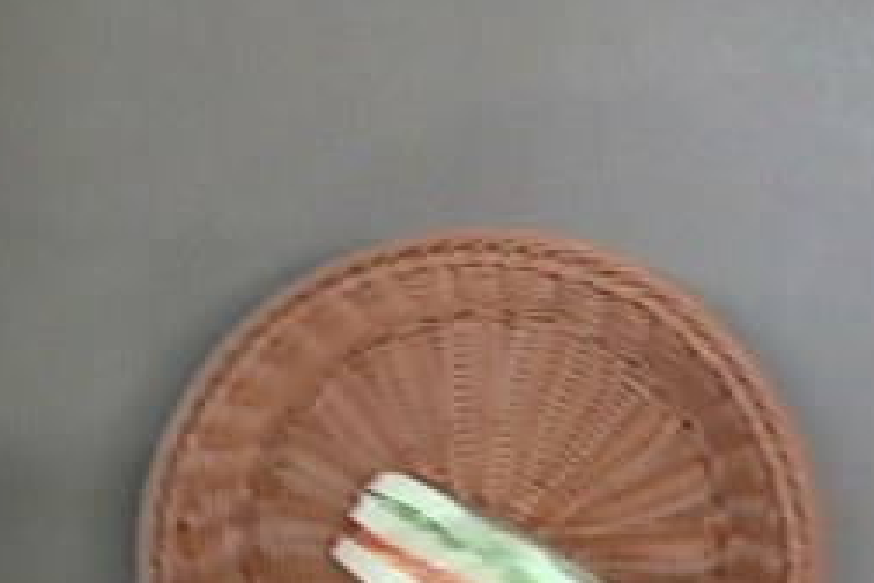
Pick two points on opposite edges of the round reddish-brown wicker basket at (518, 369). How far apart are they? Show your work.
True size ≈ 29.1 cm
Opposite edges: (140, 562), (816, 562)
Apparent size = 816 - 140 = 676 px
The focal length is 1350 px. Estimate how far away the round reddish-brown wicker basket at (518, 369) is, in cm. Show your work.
Depth = focal length × true size / apparent size = 1350 × 29.1 / 676 = 58.1 cm
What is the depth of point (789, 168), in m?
0.631
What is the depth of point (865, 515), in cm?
64.9
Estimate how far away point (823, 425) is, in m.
0.643
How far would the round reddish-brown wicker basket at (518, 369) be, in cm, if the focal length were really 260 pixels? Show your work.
Depth = focal length × true size / apparent size = 260 × 29.1 / 676 = 11.2 cm
